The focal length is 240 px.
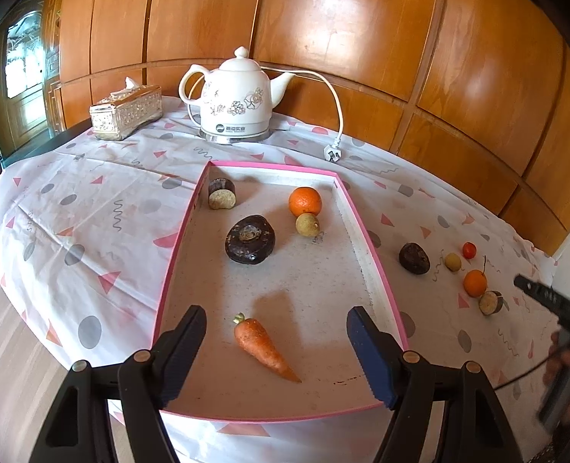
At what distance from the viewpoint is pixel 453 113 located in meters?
0.380

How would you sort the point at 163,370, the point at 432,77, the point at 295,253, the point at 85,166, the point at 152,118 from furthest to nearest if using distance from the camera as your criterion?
1. the point at 152,118
2. the point at 432,77
3. the point at 85,166
4. the point at 295,253
5. the point at 163,370

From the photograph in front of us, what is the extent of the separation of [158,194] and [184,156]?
0.375ft

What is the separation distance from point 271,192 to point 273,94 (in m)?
0.240

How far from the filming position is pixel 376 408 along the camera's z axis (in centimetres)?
13.7

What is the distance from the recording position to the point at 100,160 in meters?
0.337

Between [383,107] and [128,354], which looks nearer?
[128,354]

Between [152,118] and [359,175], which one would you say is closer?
[359,175]

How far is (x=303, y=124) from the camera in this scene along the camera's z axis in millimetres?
502

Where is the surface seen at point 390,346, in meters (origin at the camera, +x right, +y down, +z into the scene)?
(0.042, 0.044, 0.077)

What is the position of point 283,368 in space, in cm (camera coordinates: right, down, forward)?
(0.0, 9.6, 14.5)

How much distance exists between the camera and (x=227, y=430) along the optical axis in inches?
4.51

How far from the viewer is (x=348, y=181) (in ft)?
1.254

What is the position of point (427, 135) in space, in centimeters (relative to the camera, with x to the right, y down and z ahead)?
(33.3, -22.8, 44.0)

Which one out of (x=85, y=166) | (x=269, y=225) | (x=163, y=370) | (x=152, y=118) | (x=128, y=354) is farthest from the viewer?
(x=152, y=118)

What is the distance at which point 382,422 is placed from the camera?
12.9cm

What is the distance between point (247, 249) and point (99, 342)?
160mm

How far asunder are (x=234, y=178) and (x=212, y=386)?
26.5 cm

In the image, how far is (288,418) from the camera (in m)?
0.107

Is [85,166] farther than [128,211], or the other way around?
[85,166]

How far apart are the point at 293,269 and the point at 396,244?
0.161 m

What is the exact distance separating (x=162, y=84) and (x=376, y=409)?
852 mm

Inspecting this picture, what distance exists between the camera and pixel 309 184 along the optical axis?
33.7 cm
